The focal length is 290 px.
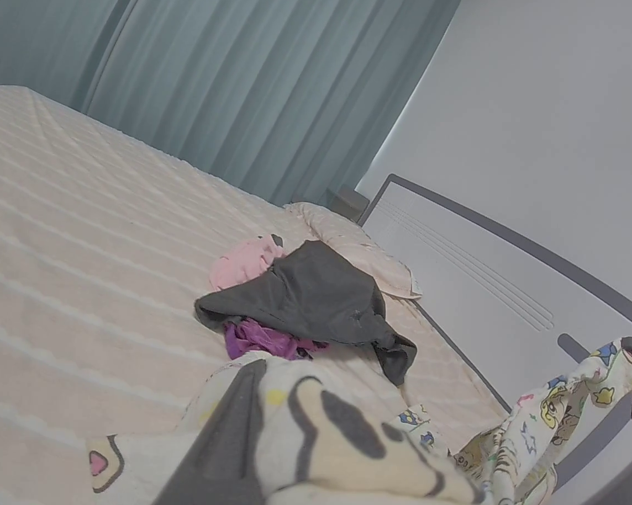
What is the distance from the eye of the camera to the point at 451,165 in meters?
1.27

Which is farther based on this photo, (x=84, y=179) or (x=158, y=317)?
(x=84, y=179)

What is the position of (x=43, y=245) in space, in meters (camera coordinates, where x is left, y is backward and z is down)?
(0.404, -0.312, 0.001)

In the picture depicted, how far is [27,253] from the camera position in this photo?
0.28 metres

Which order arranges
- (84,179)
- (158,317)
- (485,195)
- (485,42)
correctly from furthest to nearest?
1. (485,42)
2. (485,195)
3. (84,179)
4. (158,317)

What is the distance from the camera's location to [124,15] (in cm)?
95.6

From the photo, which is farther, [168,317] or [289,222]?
[289,222]

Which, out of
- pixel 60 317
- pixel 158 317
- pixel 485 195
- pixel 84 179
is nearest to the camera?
pixel 60 317

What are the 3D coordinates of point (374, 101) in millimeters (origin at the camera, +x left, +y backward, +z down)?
(-399, -1685, -951)

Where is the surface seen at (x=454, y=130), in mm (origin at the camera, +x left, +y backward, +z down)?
(-714, -1310, -586)

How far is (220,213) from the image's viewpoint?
886 millimetres

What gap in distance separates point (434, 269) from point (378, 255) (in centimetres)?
24.3

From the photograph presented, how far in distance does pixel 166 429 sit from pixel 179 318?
7.03 inches

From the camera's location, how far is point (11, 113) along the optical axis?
526 mm

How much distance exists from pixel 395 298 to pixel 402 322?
7.98 inches

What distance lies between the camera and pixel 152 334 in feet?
1.12

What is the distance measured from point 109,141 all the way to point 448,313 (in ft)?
4.65

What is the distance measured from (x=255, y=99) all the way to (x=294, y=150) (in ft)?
1.23

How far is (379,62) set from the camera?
5.124 feet

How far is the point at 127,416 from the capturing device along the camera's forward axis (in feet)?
0.76

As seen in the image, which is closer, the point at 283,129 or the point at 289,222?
the point at 289,222

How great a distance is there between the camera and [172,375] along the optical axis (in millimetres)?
309

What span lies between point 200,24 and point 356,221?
1.43 metres
